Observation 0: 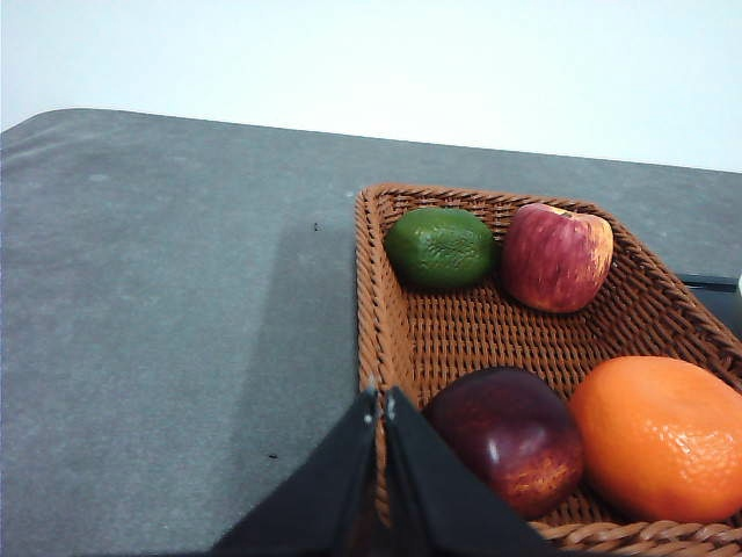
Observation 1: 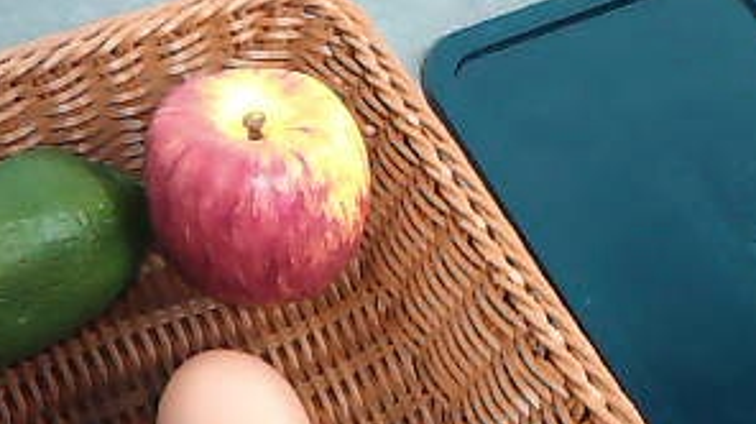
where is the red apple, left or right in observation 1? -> left
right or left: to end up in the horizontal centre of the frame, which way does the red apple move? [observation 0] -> left
